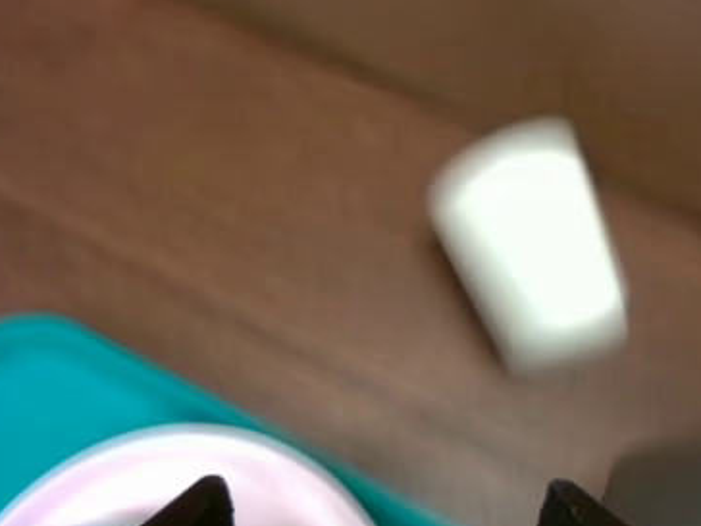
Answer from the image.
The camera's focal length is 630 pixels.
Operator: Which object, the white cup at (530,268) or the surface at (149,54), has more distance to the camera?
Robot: That would be the surface at (149,54).
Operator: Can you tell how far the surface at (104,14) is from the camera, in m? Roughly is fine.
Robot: I'd say 0.40 metres.
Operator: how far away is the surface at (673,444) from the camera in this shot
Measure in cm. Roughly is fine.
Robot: Its depth is about 28 centimetres.
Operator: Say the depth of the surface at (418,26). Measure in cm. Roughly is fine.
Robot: It's about 32 centimetres away.
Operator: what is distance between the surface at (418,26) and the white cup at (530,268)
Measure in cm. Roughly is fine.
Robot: The distance is about 14 centimetres.
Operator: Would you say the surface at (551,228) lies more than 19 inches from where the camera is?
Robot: No
